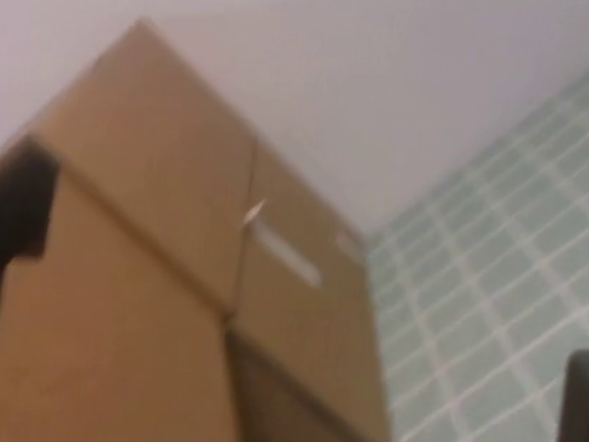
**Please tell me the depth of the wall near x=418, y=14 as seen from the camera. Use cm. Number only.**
74.3

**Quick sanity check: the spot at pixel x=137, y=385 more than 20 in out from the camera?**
No

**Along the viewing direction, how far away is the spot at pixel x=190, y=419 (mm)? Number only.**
364

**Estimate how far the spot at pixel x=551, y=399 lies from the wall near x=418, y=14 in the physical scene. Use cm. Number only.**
38.9

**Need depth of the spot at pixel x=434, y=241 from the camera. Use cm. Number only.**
73.0

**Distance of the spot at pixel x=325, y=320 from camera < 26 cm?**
No

